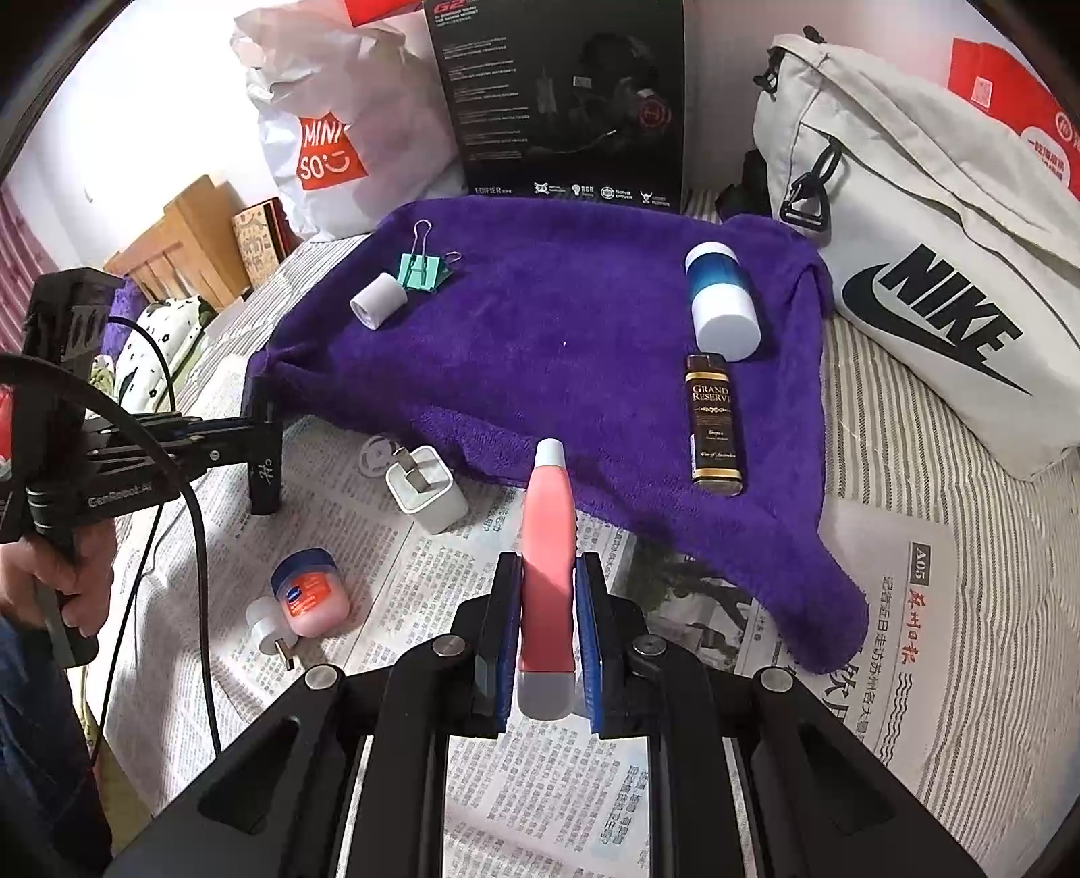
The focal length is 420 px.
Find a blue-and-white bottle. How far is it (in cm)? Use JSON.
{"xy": [721, 301], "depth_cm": 19.0}
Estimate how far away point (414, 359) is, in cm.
24.2
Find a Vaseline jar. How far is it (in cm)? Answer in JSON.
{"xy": [311, 591], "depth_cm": 15.8}
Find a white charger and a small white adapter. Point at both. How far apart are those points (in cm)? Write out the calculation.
White charger: pixel (426, 497), depth ≈ 16.7 cm
Small white adapter: pixel (267, 629), depth ≈ 14.6 cm
Gap in the image plane ≈ 9.9 cm
Depth gap = 16.7 - 14.6 = 2.1 cm
Distance = sqrt(gap in the image plane^2 + depth gap^2) = sqrt(9.9^2 + 2.1^2) = 10.1 cm
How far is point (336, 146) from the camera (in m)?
0.25
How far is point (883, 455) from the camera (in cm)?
17.5
